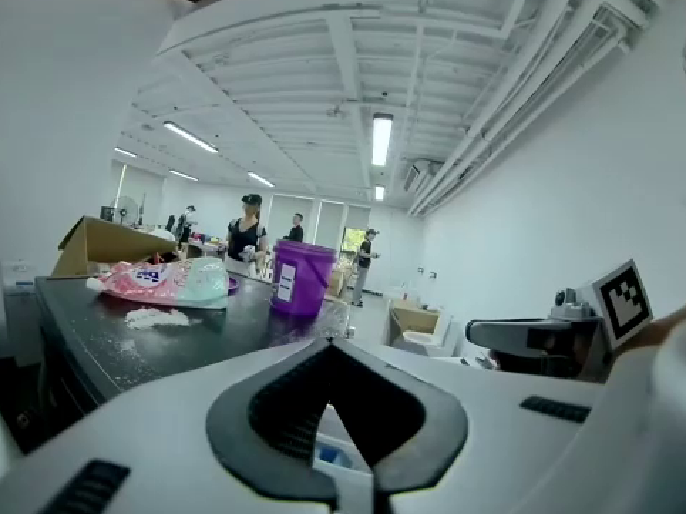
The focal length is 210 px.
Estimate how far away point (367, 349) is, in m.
0.098
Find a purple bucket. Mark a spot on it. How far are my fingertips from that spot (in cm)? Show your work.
Where the fingertips would meet: at (339, 332), depth ≈ 11.0 cm
Purple bucket: at (302, 274), depth ≈ 47.5 cm
Forward = object depth - fingertip depth = 47.5 - 11.0 = 36.5 cm
Right of the fingertips ≈ -5.7 cm
Down from the fingertips ≈ 3.8 cm
Total distance = √(forward² + right² + down²) = √(36.5² + (-5.7)² + 3.8²) = 37.1 cm
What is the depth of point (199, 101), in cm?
247.0
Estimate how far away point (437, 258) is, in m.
3.749
